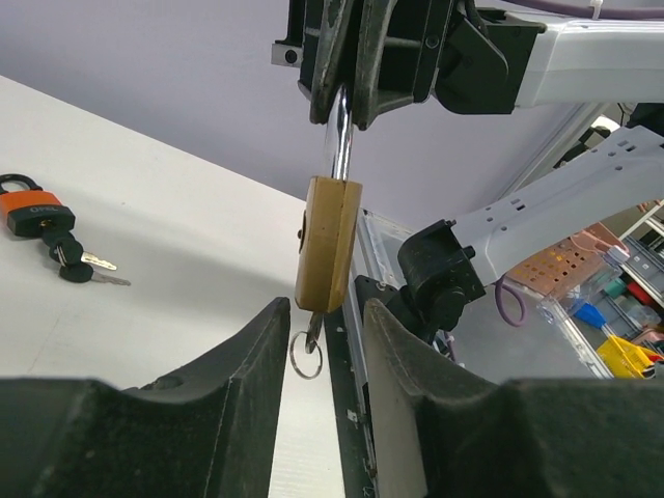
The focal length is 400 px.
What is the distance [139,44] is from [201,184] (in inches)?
8.28

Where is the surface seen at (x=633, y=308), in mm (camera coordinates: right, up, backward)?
(2731, -494, -3641)

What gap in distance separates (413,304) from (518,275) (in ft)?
1.68

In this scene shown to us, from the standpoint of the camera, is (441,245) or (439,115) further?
(439,115)

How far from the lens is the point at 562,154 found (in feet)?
2.28

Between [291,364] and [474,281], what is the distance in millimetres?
198

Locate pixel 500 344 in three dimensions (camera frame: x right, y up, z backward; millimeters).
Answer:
(259, -141, -627)

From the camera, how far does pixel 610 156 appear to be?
1.200 ft

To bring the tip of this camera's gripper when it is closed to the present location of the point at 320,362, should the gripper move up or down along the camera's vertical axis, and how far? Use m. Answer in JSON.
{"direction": "down", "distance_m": 0.090}

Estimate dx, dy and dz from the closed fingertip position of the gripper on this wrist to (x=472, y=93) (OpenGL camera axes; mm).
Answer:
(98, 128, -124)

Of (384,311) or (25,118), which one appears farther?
(25,118)

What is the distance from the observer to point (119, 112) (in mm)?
589

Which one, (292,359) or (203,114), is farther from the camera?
(203,114)

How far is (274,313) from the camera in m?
0.12

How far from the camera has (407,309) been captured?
0.44m

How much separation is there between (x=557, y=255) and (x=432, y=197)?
298 mm

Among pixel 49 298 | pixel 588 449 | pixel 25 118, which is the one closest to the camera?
pixel 588 449

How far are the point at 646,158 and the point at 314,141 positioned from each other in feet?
1.48

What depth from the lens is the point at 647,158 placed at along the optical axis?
0.34 m

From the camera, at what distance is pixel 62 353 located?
0.936ft

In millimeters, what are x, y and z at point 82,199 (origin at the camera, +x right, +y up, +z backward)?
(-257, 56, -407)

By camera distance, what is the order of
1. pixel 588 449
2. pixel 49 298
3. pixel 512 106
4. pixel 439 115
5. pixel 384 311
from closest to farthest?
pixel 588 449
pixel 384 311
pixel 512 106
pixel 49 298
pixel 439 115

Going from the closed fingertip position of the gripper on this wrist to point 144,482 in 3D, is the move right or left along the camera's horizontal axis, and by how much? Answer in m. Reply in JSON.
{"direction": "left", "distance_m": 0.016}

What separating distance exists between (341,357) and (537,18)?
1.143 feet

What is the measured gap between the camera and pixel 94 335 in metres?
0.31

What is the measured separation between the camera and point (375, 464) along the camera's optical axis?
1.176 ft

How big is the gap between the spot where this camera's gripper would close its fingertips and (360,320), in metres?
0.35
